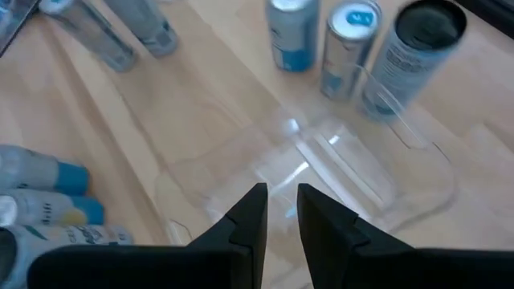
how far r the fingers from the blue soda can at <33, 171> approx. 34.8 centimetres
